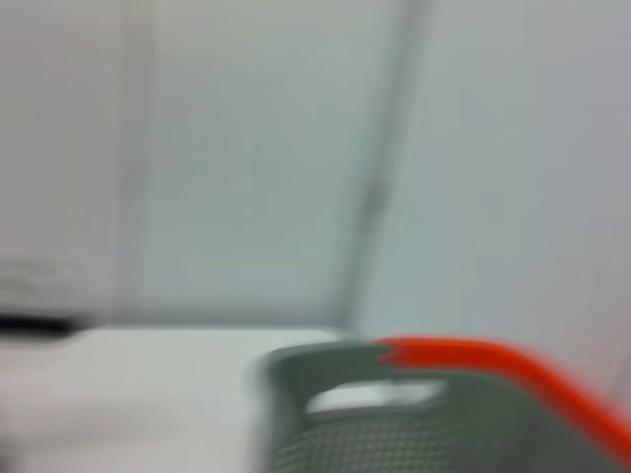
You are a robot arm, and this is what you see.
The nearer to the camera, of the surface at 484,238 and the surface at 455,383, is the surface at 455,383.
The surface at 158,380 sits 0.638 m from the camera.
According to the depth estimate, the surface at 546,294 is 0.550 m from the camera.
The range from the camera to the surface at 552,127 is 0.537 m.
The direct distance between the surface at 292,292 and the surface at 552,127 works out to 0.409 m.
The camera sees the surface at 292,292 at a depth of 0.815 m.
